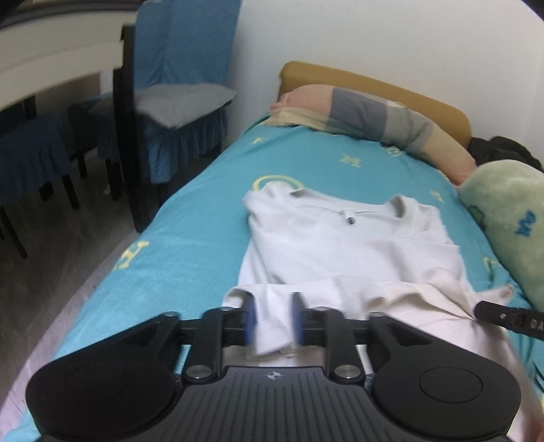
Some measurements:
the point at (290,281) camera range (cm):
19
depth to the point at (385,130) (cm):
61
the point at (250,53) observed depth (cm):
93
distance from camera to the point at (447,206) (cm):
43
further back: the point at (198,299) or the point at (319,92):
point at (319,92)
